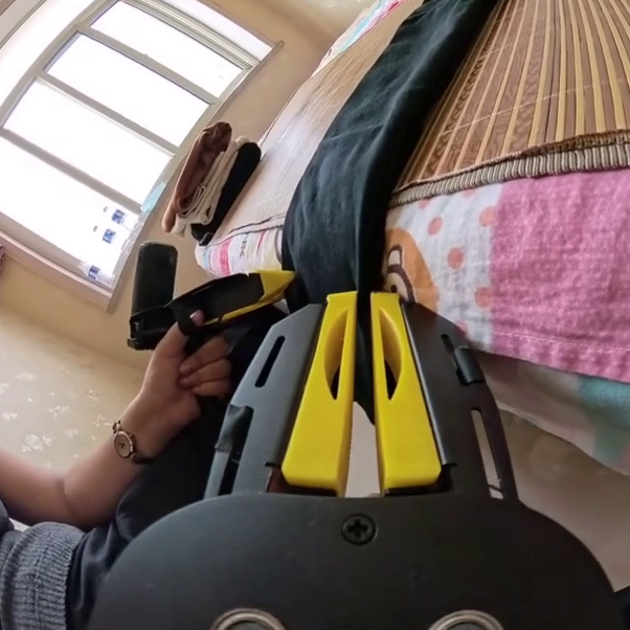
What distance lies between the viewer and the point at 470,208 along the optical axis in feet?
0.340

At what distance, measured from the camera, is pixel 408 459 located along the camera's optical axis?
61mm

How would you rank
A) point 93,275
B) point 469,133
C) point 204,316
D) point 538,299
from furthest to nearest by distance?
point 93,275, point 204,316, point 469,133, point 538,299

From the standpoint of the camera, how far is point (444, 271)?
0.381 ft

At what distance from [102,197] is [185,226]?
1.042 meters

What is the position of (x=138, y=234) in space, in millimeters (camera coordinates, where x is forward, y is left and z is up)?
(1437, 976, 422)

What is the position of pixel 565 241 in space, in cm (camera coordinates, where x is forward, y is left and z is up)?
(6.9, -7.8, 2.3)

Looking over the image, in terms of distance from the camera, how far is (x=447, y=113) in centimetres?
14.4

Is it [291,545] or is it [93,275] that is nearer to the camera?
[291,545]

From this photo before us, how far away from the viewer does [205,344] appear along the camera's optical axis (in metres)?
0.262

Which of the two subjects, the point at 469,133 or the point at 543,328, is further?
the point at 469,133

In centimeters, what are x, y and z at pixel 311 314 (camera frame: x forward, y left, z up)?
(10.8, 0.1, 0.0)

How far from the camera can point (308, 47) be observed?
1459 millimetres

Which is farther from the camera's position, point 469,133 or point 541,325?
point 469,133

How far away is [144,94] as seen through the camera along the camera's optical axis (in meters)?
1.364

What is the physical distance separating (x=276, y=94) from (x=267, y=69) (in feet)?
0.643

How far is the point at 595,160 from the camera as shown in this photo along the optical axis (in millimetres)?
57

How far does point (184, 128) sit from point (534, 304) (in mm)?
2041

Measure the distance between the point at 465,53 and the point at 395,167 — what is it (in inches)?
5.40

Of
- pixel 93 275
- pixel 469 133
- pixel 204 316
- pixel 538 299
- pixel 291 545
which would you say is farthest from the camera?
pixel 93 275

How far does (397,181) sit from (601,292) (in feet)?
0.411

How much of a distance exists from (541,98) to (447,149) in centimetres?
5.6

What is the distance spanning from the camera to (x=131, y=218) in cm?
147.7
